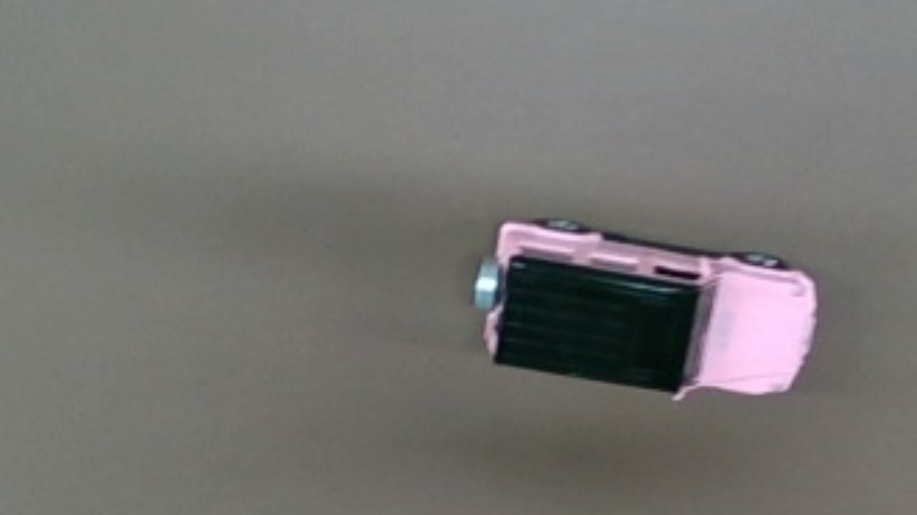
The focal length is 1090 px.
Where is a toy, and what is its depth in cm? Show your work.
Pixel: (594, 306)
Edge pixels: (475, 284), (809, 339)
Size in the image = sqrt((809 - 475)^2 + (339 - 284)^2) = 338 px
True size ≈ 12.9 cm
Depth = focal length * true size / size in the image = 1090 * 12.9 / 338 = 41.6 cm
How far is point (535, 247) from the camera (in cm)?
40.6
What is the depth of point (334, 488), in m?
0.467
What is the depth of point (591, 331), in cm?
39.4
